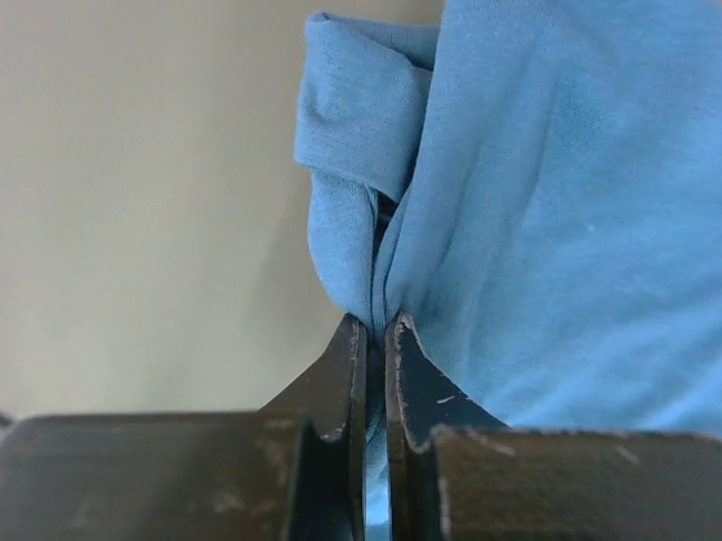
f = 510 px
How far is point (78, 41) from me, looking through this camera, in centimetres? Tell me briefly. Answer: The depth is 25.0 cm.
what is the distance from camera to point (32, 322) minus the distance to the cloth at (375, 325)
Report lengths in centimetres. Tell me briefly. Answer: 18.2 cm behind.
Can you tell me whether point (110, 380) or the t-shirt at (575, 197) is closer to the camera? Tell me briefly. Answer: The t-shirt at (575, 197) is closer to the camera.
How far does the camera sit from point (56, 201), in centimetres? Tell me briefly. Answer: It's about 28.2 cm away.
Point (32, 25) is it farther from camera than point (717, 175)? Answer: yes
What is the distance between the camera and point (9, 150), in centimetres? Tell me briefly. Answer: Approximately 28.1 cm.
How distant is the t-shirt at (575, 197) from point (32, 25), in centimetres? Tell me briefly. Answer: Estimated: 27.4 cm.
